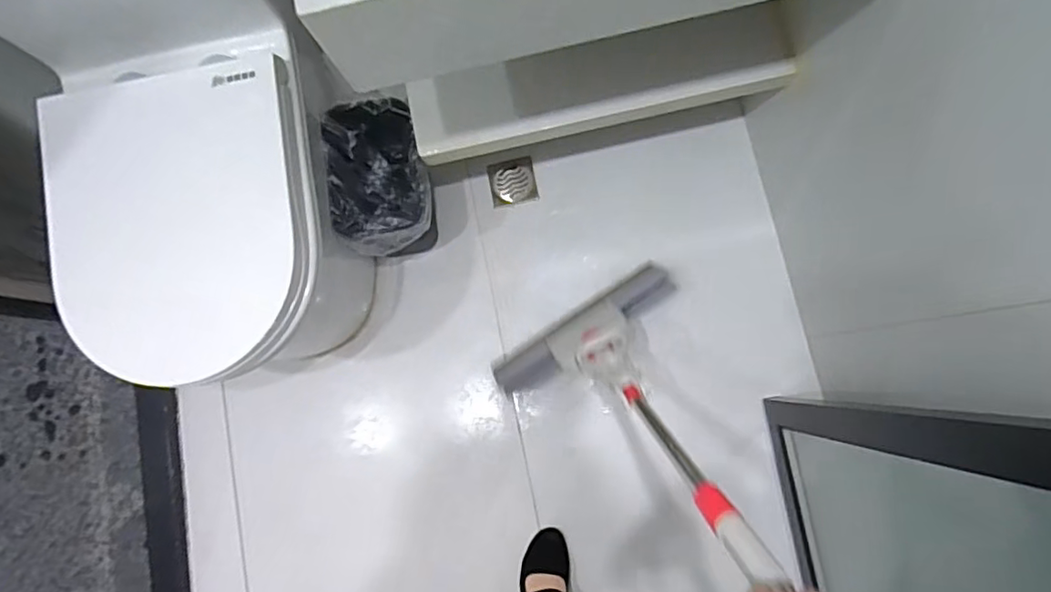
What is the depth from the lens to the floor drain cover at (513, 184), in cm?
125.8
